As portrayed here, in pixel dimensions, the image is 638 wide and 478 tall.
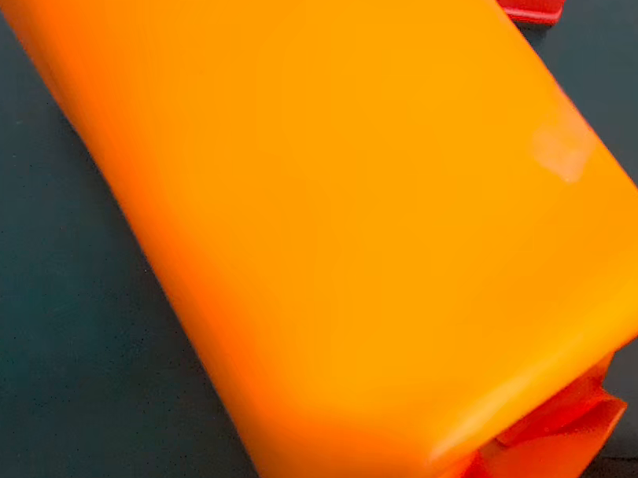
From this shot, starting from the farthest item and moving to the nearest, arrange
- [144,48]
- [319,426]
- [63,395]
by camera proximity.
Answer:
[63,395] > [144,48] > [319,426]

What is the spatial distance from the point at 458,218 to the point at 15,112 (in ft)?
0.606

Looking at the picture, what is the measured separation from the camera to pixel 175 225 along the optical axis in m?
0.142

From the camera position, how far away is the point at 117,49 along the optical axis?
15.6cm

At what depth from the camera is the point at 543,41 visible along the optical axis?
291 millimetres

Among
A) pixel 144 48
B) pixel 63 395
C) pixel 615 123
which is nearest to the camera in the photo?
pixel 144 48

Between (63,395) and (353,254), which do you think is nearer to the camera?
(353,254)

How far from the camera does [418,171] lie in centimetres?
14.6

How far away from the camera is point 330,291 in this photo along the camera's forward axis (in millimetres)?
132

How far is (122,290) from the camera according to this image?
8.06 inches

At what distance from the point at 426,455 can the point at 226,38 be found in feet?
0.387

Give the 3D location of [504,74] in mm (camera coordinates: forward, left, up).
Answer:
(162, -56, 46)

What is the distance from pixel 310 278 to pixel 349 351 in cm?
2.0

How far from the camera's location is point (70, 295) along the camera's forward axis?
0.201 meters

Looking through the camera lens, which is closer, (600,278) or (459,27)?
(600,278)

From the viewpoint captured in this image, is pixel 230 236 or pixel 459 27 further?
pixel 459 27

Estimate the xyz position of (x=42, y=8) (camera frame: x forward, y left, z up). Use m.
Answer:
(0.165, 0.079, 0.061)

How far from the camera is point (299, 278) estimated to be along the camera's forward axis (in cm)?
13.3

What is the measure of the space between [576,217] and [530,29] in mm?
183

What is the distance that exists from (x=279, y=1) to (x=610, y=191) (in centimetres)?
10.9

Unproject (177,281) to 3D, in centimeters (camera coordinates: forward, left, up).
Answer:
(14.3, 3.8, -1.1)

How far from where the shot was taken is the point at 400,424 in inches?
4.71

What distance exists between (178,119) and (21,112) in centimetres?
11.4
